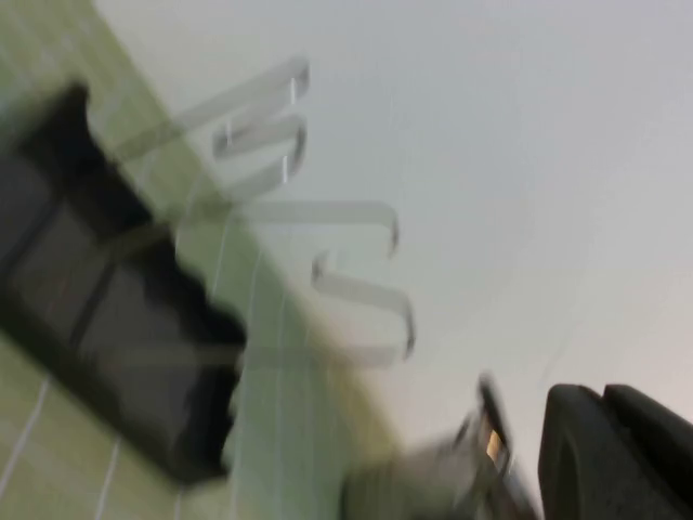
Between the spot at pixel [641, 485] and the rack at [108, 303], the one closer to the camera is the spot at pixel [641, 485].
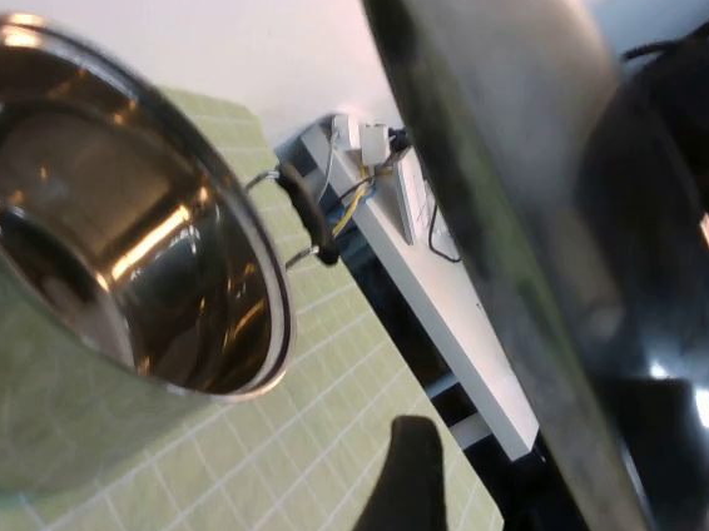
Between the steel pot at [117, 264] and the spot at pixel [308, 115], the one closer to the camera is the steel pot at [117, 264].
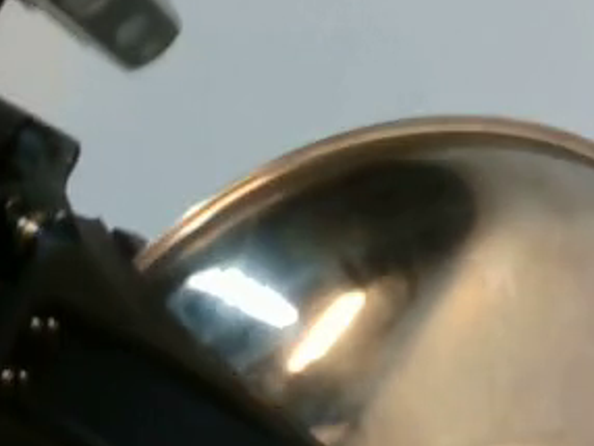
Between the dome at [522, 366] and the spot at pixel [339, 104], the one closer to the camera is the dome at [522, 366].
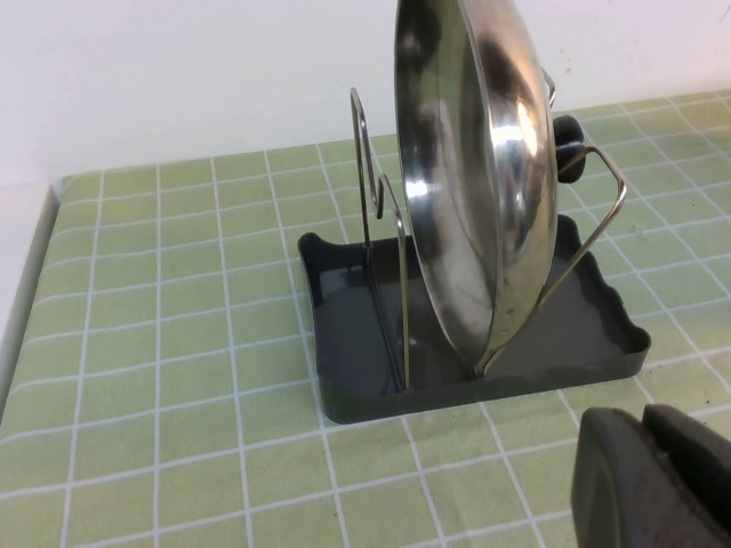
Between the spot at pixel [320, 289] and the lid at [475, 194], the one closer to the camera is the lid at [475, 194].
